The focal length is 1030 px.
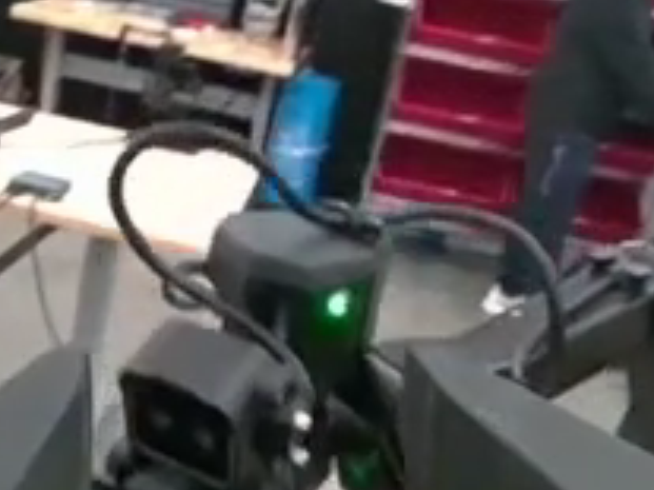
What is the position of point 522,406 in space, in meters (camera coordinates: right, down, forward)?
(0.016, 0.014, 0.092)

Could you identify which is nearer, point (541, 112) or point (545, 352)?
point (545, 352)

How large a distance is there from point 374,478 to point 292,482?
0.071 metres

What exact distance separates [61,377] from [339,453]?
384mm

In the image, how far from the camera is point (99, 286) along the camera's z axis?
2.383 m

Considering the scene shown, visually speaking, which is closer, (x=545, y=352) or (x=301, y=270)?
(x=301, y=270)

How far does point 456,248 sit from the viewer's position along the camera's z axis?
189.21 inches

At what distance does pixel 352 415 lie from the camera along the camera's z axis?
0.460 m

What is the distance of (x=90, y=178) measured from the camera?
216.2 cm

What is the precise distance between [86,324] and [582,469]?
7.954 feet

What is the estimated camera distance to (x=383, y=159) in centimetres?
460.7

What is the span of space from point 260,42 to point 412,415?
460.5cm

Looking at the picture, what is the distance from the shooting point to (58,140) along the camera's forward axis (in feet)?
7.767

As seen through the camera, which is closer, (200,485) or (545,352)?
(200,485)

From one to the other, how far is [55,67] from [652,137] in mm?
2567

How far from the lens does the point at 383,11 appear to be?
4564mm

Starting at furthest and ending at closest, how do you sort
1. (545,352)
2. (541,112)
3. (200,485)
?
1. (541,112)
2. (545,352)
3. (200,485)

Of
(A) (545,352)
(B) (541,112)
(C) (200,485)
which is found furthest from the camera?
(B) (541,112)

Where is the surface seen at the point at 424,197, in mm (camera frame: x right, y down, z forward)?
(408, -211, 4640)

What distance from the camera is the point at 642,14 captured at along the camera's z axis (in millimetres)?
3784

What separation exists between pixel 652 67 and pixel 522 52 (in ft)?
2.424

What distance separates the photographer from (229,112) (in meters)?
4.446

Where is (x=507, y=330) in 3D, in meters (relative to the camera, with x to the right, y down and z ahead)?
(0.089, 0.044, 0.549)
